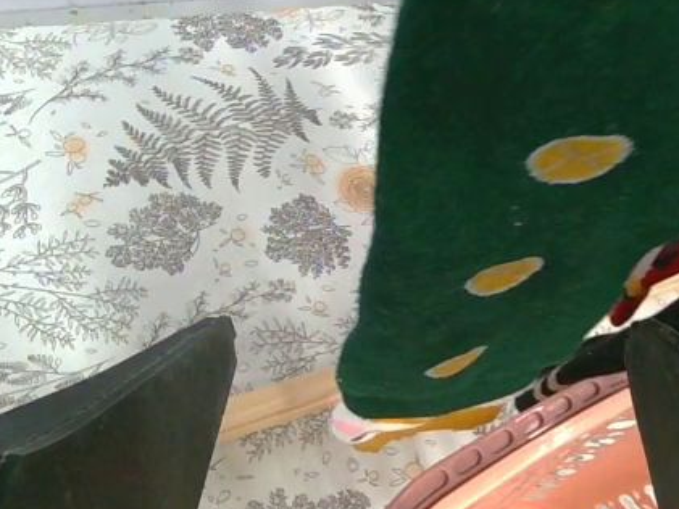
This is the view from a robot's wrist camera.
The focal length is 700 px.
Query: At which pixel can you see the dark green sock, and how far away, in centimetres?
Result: (562, 62), 9 cm
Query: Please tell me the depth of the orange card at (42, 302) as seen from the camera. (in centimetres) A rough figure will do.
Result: I can't find the orange card in this picture.
